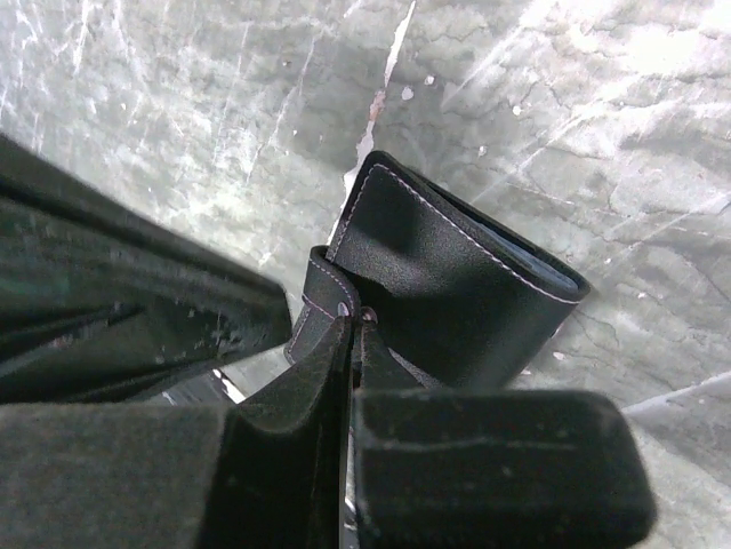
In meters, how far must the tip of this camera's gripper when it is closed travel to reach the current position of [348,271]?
0.019

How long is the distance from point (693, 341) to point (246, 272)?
11.8cm

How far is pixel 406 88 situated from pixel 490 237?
0.055 metres

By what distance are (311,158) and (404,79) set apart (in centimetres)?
5.0

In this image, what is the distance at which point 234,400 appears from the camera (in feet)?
0.894

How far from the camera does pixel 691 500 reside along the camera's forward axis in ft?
0.433

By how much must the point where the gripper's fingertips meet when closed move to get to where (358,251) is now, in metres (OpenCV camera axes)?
(-0.002, -0.024, 0.001)

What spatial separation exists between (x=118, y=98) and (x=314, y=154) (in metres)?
0.141

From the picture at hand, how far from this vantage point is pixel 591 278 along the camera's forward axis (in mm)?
128

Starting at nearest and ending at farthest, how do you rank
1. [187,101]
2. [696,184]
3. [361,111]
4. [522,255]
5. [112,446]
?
[112,446] < [696,184] < [522,255] < [361,111] < [187,101]

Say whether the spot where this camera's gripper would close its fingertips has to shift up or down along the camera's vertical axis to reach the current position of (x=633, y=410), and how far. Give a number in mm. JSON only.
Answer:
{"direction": "down", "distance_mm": 25}

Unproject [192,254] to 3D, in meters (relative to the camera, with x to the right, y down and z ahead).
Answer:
(-0.041, -0.004, 0.101)

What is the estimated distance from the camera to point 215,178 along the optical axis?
21.2 centimetres

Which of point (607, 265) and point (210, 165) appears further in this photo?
point (210, 165)

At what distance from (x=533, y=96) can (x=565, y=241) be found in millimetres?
41

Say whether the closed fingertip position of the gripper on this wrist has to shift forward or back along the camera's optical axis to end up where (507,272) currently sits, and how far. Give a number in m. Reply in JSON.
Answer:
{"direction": "back", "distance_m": 0.028}

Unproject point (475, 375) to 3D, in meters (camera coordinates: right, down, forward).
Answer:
(0.031, 0.032, 0.138)

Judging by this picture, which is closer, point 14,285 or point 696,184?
point 14,285

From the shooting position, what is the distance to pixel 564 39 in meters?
0.112

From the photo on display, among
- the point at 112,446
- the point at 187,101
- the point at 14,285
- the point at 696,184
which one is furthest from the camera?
the point at 187,101

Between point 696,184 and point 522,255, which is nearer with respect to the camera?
point 696,184

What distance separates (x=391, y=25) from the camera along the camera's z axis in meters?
0.137

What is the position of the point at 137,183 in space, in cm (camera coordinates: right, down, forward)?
(-13.5, -5.0, 25.5)

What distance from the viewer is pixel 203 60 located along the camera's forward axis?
190 mm

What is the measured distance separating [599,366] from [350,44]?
0.129 metres

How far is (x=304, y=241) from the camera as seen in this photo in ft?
0.627

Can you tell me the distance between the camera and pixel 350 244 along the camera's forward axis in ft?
0.499
